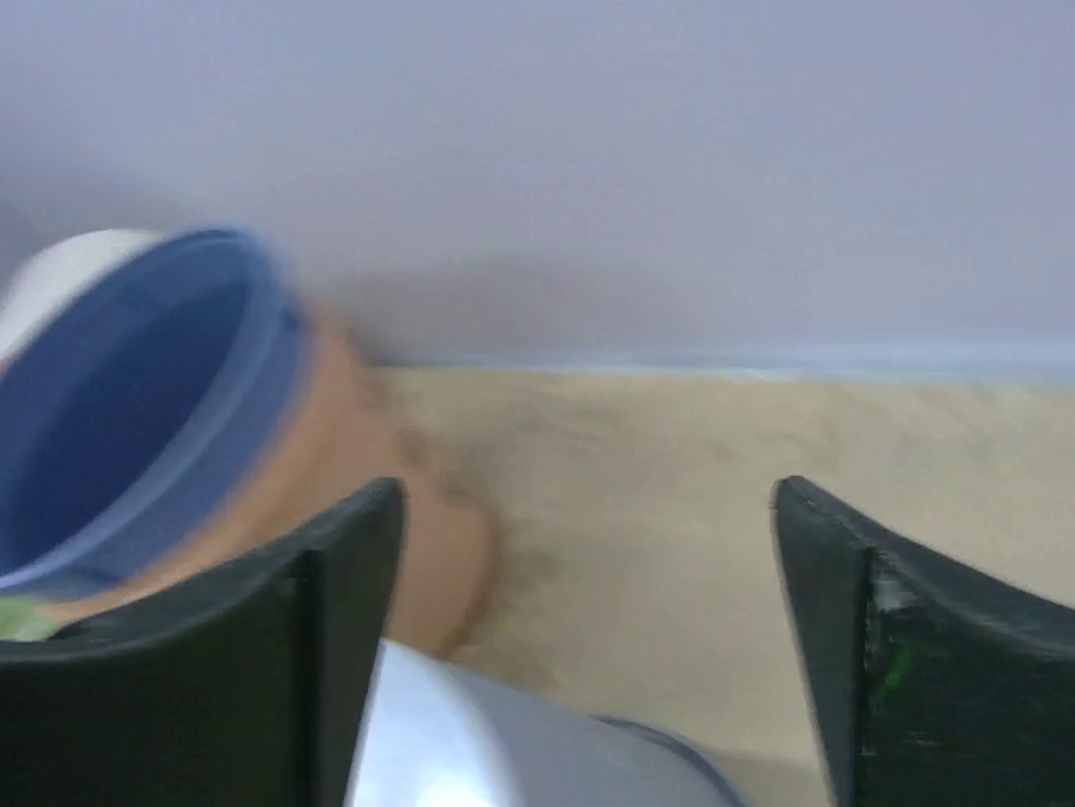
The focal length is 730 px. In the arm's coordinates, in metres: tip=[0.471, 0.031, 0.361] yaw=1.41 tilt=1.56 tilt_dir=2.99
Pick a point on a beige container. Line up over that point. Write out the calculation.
Beige container: at (348, 441)
Spot straight below the gripper: (837, 797)
Error right in the picture: about -0.226 m
Error up in the picture: about 0.178 m
Picture right, in the arm's axes = (cos(yaw), sin(yaw)) = (cos(1.41), sin(1.41)) = (0.160, 0.987)
Picture up, in the arm's axes = (-sin(yaw), cos(yaw)) = (-0.987, 0.160)
Move = error right * picture right + error up * picture up = -0.226 * (0.160, 0.987) + 0.178 * (-0.987, 0.160) = (-0.212, -0.195) m
New position = tip + move = (0.471, 0.031) + (-0.212, -0.195) = (0.259, -0.164) m
Length of the move = sqrt((-0.212)^2 + (-0.195)^2) = 0.288 m
Lined up already (within 0.02 m)? 0.288 >= 0.02, so no
